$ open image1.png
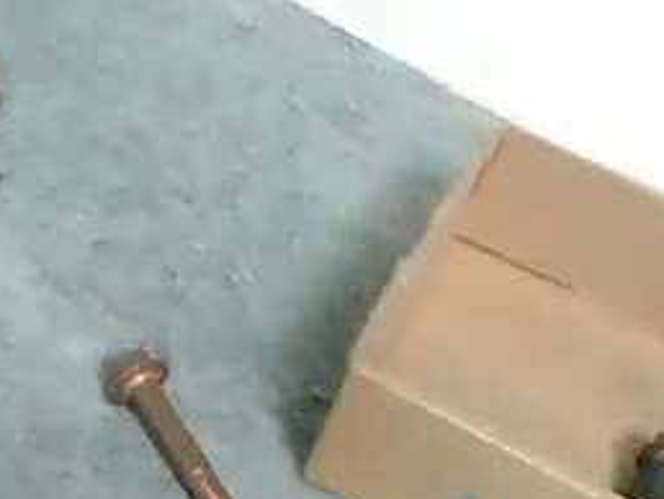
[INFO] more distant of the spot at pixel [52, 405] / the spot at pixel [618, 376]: the spot at pixel [618, 376]
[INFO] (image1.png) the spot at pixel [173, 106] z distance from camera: 477 millimeters
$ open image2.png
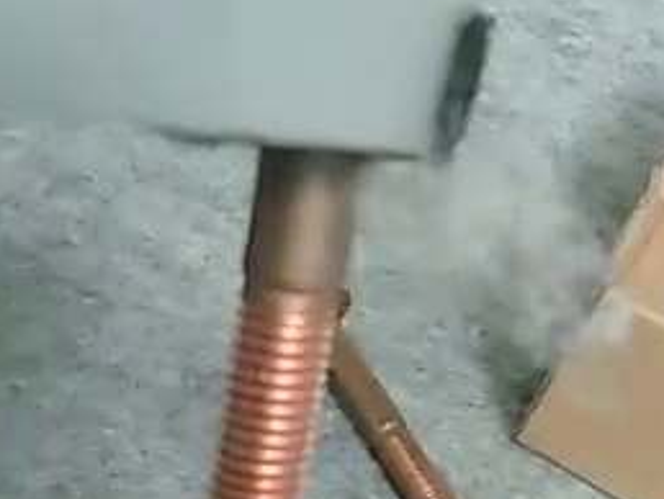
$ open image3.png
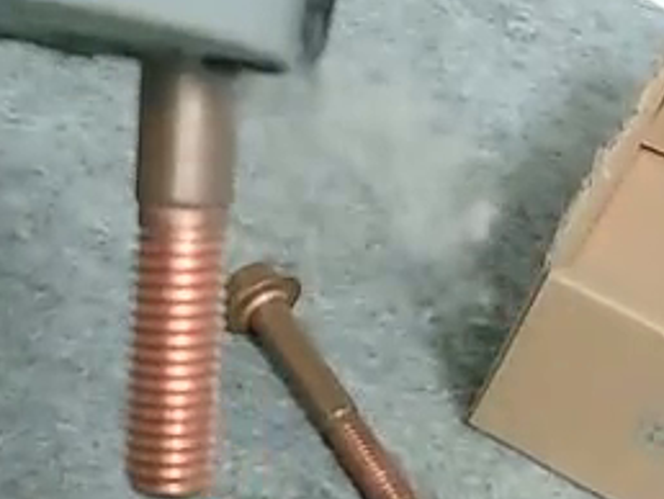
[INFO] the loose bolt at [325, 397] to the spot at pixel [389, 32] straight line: 183 millimeters
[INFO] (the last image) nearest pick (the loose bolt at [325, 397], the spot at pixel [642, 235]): the loose bolt at [325, 397]
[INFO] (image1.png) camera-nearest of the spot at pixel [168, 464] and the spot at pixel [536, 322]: the spot at pixel [168, 464]
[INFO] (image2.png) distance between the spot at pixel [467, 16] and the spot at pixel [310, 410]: 38 millimeters
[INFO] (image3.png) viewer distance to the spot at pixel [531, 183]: 366 millimeters
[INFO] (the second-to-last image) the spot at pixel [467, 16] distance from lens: 103 millimeters
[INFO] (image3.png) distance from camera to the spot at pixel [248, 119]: 357 millimeters
